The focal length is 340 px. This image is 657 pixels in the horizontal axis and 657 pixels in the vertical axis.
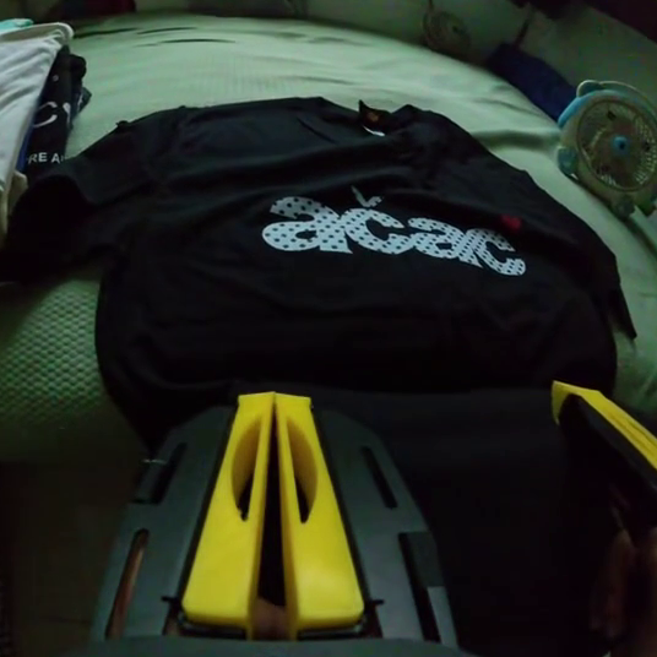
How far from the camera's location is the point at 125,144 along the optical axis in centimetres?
39.2

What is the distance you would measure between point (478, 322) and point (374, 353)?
0.14m

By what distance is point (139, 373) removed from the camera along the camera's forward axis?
272 mm

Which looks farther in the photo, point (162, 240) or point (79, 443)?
point (162, 240)

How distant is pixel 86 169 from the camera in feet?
1.15

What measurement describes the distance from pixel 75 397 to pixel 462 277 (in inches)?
17.21

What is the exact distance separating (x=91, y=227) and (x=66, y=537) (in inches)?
27.08

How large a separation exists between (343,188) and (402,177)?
0.11 metres

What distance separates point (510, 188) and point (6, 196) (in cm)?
71.6

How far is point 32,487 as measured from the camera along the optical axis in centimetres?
55.4

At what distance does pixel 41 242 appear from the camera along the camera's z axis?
0.914ft

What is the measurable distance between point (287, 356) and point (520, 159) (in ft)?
2.47

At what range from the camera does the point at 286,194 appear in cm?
41.4

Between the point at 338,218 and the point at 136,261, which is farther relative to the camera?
the point at 338,218

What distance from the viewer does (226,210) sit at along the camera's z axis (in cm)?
38.0

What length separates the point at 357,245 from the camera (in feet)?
1.29

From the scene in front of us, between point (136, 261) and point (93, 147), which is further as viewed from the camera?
point (93, 147)

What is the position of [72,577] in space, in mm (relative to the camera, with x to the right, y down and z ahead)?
(-576, 534, 488)

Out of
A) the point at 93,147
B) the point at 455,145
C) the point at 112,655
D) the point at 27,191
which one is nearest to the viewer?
the point at 112,655

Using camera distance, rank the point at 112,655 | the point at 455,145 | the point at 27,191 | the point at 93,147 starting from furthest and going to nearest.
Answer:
the point at 455,145 → the point at 93,147 → the point at 27,191 → the point at 112,655

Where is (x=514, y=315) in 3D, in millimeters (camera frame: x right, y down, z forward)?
(230, -26, 406)

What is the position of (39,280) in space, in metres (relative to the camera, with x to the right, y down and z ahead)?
(-0.297, -0.071, 0.286)

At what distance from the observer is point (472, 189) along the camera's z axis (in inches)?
20.92
